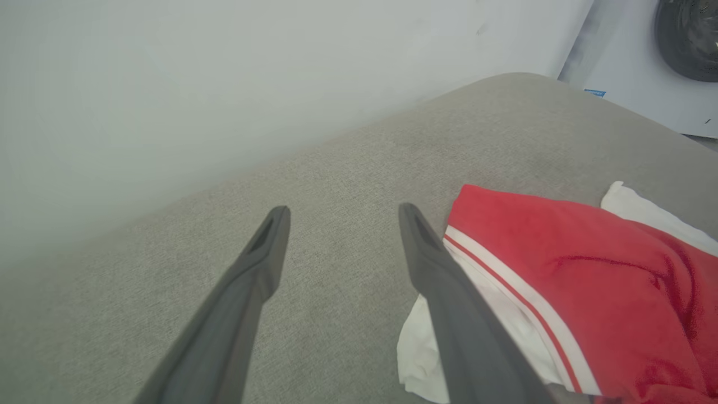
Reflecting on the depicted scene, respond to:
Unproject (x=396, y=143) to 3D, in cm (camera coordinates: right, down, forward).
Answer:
(5.4, -6.8, 38.1)

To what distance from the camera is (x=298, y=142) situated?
579 millimetres

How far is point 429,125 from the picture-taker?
1.348 feet

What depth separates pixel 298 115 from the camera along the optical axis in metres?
0.54

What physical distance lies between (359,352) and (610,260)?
18.6cm

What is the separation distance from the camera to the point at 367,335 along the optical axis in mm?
206

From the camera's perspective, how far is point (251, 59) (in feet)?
1.43

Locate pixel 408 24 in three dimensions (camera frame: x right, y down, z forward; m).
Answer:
(0.103, -0.336, 0.543)

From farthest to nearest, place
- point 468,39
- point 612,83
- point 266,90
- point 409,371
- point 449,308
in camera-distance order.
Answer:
point 612,83, point 468,39, point 266,90, point 409,371, point 449,308

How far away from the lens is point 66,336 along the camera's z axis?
21.6cm

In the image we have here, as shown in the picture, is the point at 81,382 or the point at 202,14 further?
the point at 202,14

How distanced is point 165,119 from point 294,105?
0.22 m

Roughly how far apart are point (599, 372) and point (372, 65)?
1.837 feet

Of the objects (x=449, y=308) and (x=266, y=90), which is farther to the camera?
(x=266, y=90)

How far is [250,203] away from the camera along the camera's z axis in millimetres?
315

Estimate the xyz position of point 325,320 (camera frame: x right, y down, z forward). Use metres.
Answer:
(-0.025, 0.101, 0.214)

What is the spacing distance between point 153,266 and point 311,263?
158mm

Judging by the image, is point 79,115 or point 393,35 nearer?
point 79,115

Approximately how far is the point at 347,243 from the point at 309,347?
3.72 inches

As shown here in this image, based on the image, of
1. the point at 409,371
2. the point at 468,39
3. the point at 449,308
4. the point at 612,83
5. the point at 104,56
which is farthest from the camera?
the point at 612,83

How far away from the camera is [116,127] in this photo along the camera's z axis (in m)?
0.40

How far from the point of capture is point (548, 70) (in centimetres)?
89.8

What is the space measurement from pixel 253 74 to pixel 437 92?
46.0 cm
